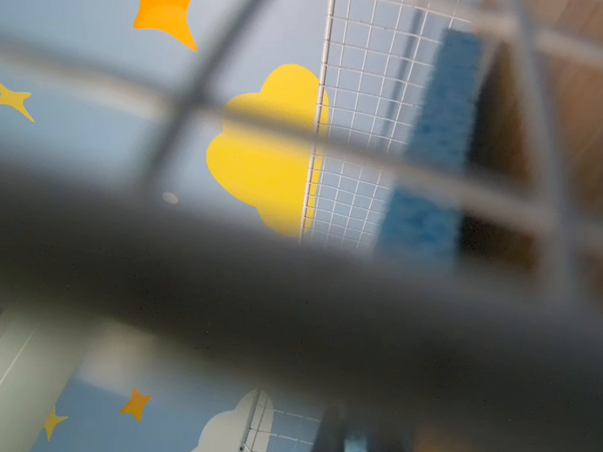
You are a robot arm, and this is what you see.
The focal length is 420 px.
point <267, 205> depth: 52.9 cm
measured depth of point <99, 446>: 89.3 cm
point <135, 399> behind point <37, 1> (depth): 56.0 cm
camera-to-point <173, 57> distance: 38.9 cm
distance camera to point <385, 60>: 34.1 cm
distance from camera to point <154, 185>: 5.5 cm
